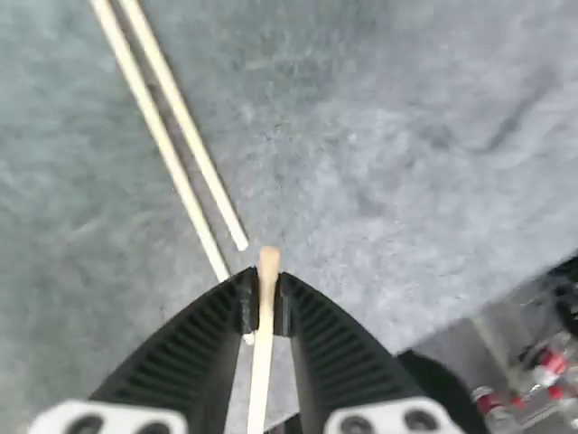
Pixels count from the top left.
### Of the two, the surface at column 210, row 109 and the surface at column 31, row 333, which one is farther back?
the surface at column 31, row 333

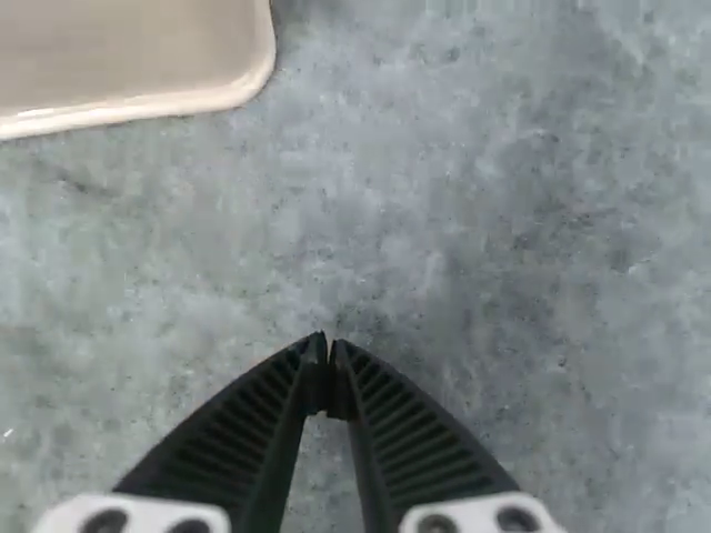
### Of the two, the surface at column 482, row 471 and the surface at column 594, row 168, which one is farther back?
the surface at column 594, row 168

